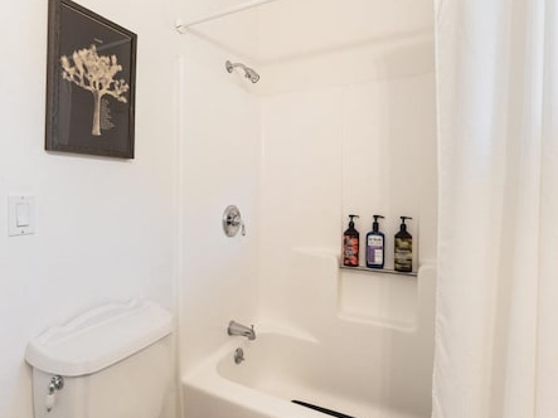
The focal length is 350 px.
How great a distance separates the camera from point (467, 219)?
110cm

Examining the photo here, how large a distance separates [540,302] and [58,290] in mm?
1328

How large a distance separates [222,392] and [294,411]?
0.95 feet

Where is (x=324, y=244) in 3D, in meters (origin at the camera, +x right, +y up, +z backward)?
(0.24, -0.20, -2.02)

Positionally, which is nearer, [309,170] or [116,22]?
[116,22]

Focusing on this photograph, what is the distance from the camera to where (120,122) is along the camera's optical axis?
1.15 metres

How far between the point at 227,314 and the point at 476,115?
1.39 metres

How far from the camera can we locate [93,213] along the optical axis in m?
1.10

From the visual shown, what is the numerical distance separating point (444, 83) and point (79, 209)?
1224 millimetres

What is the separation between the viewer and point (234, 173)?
1.87 m

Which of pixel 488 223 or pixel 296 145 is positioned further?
pixel 296 145

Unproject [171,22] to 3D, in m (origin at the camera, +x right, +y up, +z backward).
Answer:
(-0.45, 0.79, -1.40)

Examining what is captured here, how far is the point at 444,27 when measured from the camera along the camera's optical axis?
1.16 metres

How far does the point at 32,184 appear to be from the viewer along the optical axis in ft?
3.00

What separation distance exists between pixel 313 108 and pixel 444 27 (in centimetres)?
91

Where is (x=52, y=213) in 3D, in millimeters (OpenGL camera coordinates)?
(-675, -13, -974)

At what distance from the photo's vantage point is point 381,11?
186 centimetres

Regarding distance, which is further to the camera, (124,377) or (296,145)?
(296,145)

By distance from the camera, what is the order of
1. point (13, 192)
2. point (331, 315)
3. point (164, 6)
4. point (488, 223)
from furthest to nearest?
point (331, 315)
point (164, 6)
point (488, 223)
point (13, 192)

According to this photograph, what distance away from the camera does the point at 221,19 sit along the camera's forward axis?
5.66ft

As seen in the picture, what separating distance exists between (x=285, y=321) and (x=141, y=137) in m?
1.34

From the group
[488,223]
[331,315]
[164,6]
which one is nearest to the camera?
[488,223]

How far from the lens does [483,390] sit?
1108 millimetres
